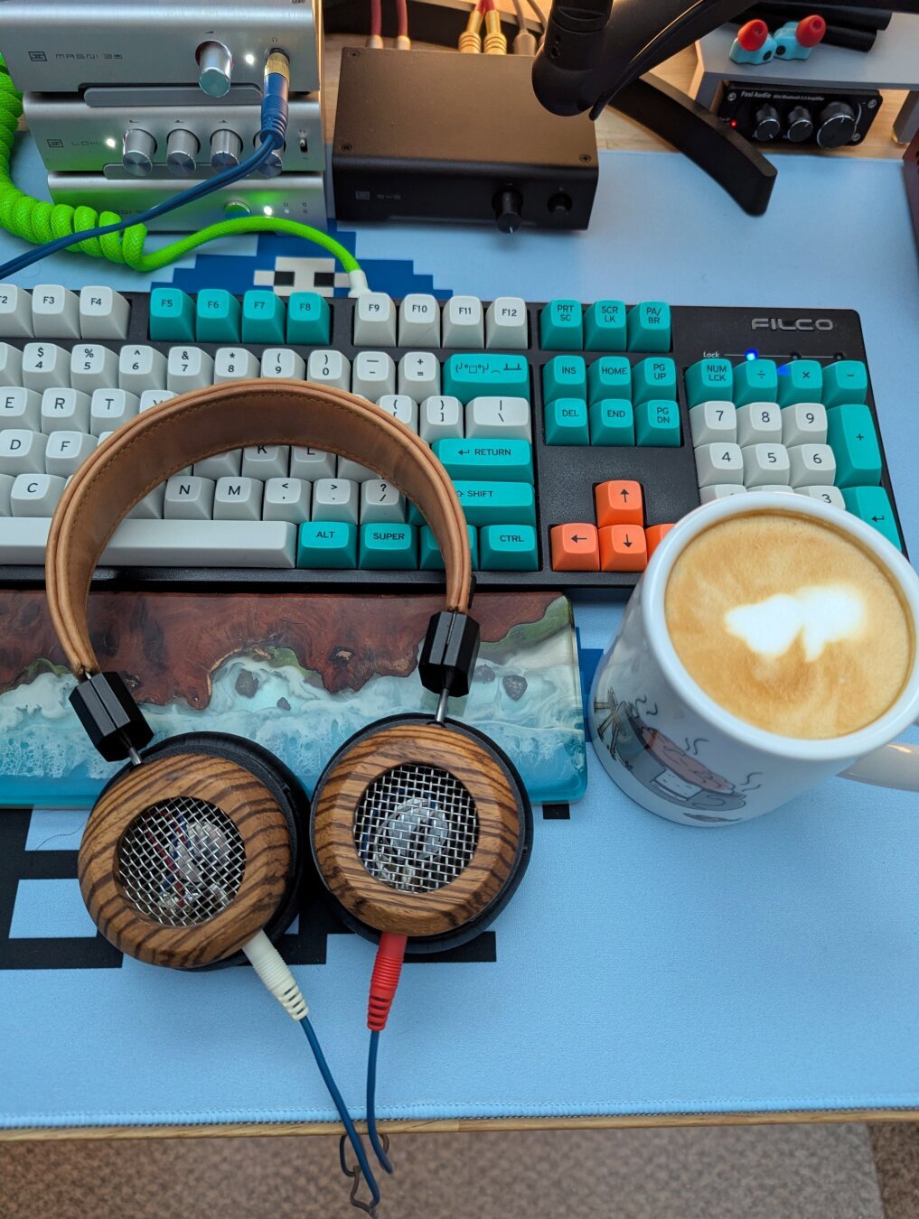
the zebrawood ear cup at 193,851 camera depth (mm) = 361
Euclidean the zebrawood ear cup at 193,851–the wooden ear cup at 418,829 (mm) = 74
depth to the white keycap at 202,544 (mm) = 430
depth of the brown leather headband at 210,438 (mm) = 433
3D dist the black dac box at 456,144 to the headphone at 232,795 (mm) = 322
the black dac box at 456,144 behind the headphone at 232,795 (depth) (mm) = 151
